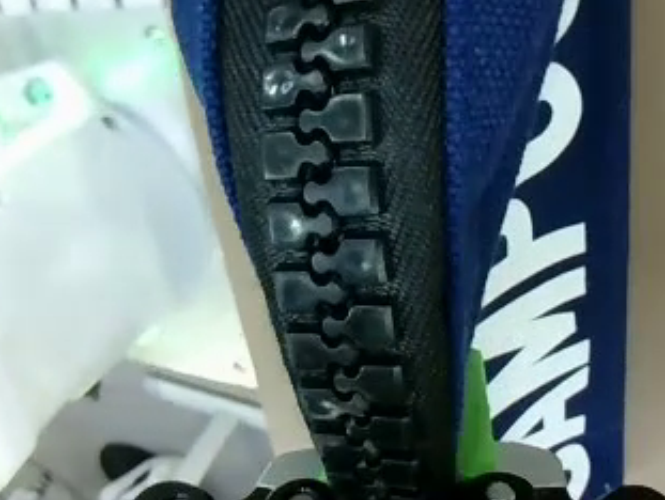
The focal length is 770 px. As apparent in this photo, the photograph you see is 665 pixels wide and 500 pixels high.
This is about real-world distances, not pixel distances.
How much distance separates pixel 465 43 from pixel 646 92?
0.295ft

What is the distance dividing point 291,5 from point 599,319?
0.388 feet

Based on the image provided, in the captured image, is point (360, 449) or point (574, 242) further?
point (574, 242)

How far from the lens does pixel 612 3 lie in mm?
135

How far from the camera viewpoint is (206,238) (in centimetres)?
42.0

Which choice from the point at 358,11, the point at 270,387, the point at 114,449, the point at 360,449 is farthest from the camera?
the point at 114,449

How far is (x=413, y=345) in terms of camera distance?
3.57 inches

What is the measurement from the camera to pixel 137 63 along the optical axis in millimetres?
380

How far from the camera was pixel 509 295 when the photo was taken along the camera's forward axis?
0.502 feet

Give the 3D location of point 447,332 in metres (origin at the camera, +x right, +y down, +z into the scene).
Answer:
(0.014, 0.010, 0.093)

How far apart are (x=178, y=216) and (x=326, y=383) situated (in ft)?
1.044

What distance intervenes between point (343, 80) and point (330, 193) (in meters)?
0.012

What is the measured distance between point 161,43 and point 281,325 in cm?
30.9

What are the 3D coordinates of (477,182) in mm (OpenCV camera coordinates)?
(16, -8, 87)

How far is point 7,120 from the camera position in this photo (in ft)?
1.258

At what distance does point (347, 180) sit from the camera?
8.4 centimetres

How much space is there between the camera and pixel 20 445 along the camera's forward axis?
32.0 cm

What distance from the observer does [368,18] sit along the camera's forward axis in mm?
80

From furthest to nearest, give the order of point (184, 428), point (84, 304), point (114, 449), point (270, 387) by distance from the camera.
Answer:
point (114, 449), point (184, 428), point (84, 304), point (270, 387)

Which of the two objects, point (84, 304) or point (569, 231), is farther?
point (84, 304)

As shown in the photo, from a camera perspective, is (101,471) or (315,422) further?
(101,471)

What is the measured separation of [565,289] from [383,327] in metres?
0.083

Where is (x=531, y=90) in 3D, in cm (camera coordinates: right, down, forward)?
(2.3, -1.8, 8.7)
